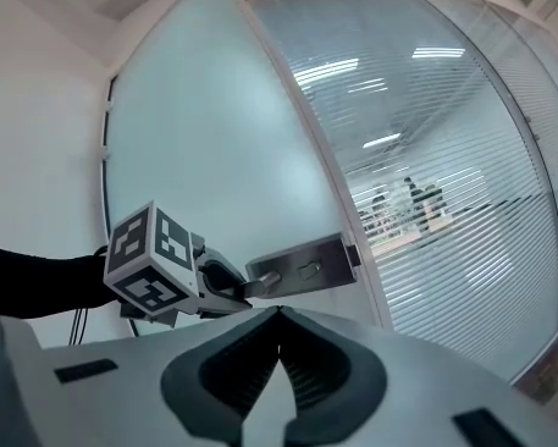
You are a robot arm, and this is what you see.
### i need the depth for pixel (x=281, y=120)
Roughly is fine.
0.55 m

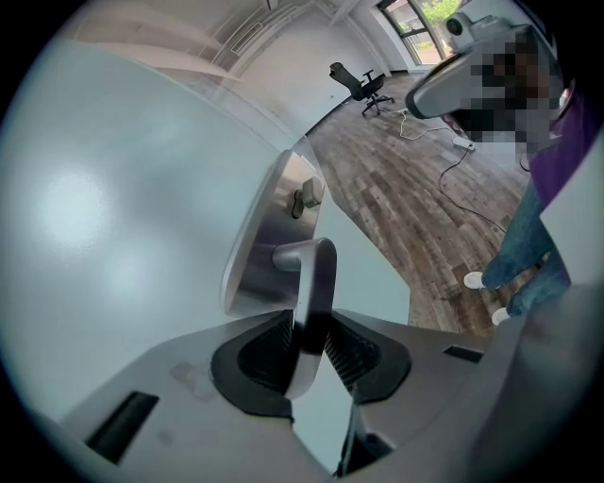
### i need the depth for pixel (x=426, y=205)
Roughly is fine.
0.89 m

